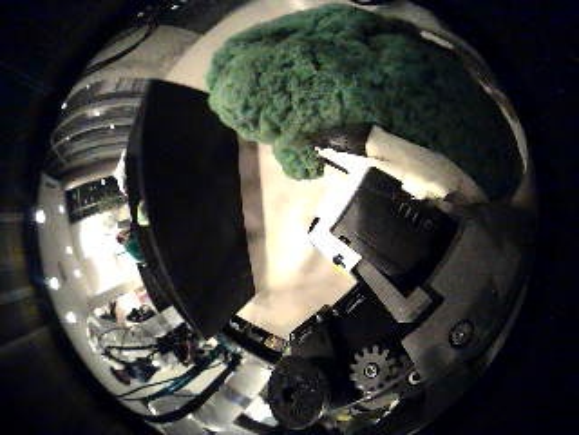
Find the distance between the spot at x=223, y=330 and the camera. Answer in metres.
About 0.36 metres
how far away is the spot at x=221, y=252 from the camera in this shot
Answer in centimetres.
About 18 centimetres
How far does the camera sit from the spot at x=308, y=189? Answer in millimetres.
About 164 millimetres
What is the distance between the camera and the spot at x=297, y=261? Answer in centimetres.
About 20 centimetres
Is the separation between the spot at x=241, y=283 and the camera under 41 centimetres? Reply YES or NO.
YES
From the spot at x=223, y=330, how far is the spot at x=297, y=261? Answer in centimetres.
About 45 centimetres
